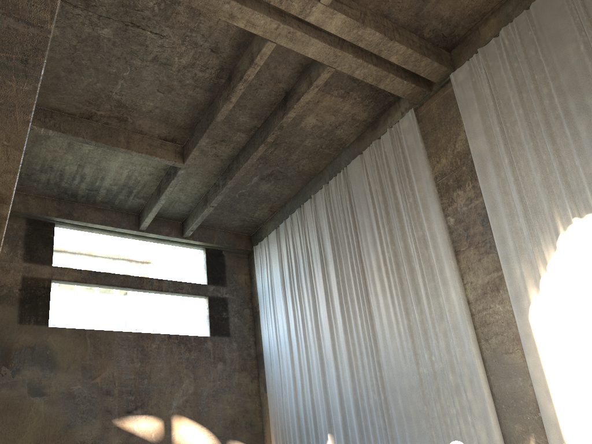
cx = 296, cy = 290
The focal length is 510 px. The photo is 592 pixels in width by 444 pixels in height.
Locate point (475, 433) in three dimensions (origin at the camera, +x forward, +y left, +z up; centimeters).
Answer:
(945, -334, -265)

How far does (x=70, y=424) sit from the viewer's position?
42.8 feet

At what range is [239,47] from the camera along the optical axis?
10.3 metres

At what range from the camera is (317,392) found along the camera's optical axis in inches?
534

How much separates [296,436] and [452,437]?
17.7 feet

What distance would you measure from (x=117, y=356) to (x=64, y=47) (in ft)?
26.1

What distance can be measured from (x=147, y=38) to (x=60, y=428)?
9439 millimetres

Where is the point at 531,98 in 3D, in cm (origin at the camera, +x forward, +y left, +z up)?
(911, -422, 345)

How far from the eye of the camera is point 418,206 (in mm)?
11262

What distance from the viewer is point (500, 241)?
9348 mm

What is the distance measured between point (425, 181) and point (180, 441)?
9.63 m

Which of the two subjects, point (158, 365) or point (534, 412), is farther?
point (158, 365)

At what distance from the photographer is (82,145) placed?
12613 millimetres

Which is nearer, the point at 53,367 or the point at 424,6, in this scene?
the point at 424,6

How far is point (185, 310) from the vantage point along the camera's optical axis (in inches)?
1695

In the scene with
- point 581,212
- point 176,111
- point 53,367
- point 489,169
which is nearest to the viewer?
point 581,212

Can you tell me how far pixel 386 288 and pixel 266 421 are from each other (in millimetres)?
6559

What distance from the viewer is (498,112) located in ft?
31.9

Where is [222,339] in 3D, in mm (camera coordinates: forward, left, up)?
(16334, 2370, -1555)

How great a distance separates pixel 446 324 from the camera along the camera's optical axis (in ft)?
33.7

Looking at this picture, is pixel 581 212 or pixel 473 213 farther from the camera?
pixel 473 213

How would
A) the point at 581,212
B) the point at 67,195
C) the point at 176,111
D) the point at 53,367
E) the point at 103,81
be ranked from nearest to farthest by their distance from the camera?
1. the point at 581,212
2. the point at 103,81
3. the point at 176,111
4. the point at 53,367
5. the point at 67,195

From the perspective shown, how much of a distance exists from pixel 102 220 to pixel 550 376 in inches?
496
